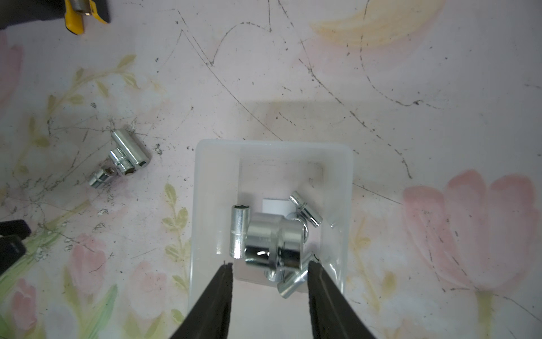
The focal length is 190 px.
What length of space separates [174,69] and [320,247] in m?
0.247

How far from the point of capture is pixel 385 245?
0.183 metres

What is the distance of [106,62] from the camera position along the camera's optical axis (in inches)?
9.55

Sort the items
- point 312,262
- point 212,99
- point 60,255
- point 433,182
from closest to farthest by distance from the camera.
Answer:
point 312,262 < point 433,182 < point 212,99 < point 60,255

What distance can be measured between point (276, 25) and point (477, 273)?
29.1cm

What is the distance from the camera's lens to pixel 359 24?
0.611ft

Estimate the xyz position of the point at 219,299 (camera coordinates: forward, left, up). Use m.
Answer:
(0.075, 0.019, -0.049)

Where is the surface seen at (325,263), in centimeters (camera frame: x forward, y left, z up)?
(18.2, -5.5, -8.7)

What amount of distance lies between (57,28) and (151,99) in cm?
17.8

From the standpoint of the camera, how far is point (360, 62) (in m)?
0.186

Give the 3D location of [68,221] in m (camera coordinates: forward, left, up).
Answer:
(0.255, 0.268, -0.071)

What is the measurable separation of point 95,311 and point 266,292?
0.765ft

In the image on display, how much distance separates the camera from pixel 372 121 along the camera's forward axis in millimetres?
184

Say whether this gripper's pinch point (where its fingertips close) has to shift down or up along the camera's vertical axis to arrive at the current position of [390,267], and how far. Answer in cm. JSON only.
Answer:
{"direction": "down", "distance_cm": 4.0}

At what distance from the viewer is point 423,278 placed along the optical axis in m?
0.177

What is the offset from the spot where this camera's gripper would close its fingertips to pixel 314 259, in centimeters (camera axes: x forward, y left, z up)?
(8.7, -4.4, -3.3)

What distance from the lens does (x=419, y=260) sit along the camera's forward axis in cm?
17.7

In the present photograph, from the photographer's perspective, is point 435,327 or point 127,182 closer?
point 435,327

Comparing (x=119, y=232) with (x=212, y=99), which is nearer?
(x=212, y=99)

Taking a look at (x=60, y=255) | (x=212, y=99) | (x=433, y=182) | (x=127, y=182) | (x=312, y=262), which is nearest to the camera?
(x=312, y=262)

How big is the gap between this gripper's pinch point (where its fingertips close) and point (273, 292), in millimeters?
130

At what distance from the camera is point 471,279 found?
0.556ft

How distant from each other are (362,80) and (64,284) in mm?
438

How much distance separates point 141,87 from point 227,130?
12.4 centimetres

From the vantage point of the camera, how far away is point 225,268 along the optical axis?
0.089 metres

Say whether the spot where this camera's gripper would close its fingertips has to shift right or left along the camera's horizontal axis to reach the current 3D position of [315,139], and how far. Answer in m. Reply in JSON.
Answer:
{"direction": "right", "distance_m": 0.048}

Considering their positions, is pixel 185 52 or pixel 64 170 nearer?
pixel 185 52
